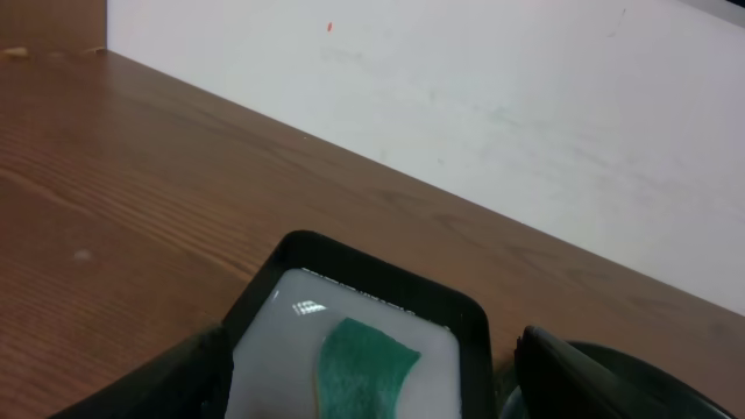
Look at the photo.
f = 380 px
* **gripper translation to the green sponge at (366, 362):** 0.6 cm left; 12.9 cm down; 11.0 cm forward
